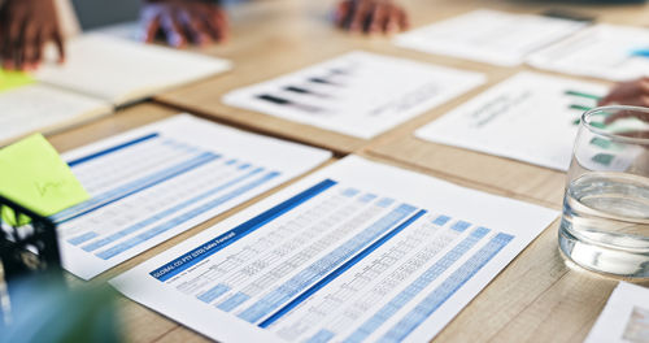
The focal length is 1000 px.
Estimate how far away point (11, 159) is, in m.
0.832
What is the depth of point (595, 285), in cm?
71.6
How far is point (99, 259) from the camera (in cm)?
75.0
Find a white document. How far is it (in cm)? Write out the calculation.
Pixel: (166, 185)
Opposite edges: (57, 224), (325, 151)
Size in pixels = √((325 − 57)² + (224 − 151)²) = 278 px
True size ≈ 24.0 cm
Distance = focal length × true size ÷ size in pixels = 1000 × 24.0 ÷ 278 = 86.3 cm
